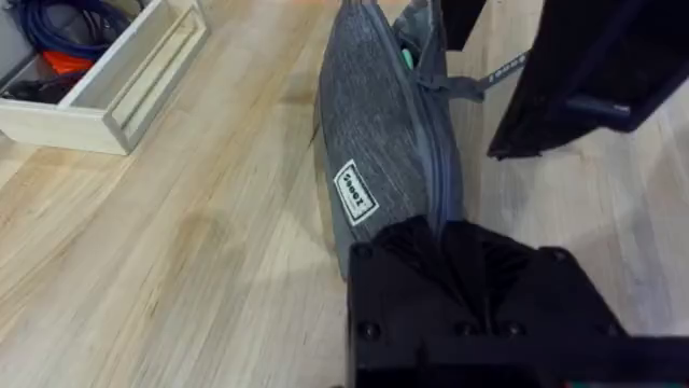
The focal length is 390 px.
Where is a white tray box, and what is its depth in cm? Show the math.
Position in the image: (109, 86)
Endpoints: (35, 144), (205, 34)
Span in pixels = √((205 − 35)² + (144 − 34)²) = 202 px
Real span ≈ 18.8 cm
Distance from the camera = focal length × real span ÷ span in pixels = 390 × 18.8 ÷ 202 = 36.3 cm
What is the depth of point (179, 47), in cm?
39.0
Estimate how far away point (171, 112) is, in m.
0.353
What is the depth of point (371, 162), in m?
0.226
